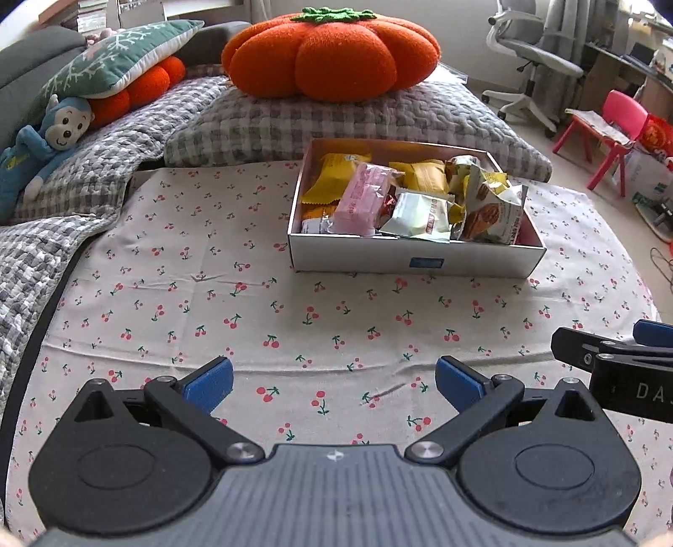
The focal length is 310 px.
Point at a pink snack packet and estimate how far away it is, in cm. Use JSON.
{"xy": [356, 215], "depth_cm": 26.3}
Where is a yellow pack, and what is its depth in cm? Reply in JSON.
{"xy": [337, 169], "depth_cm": 32.2}
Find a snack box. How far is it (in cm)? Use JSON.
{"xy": [311, 251], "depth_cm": 27.5}
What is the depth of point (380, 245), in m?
0.26
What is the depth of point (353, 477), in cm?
5.2
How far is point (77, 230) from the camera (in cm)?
29.4
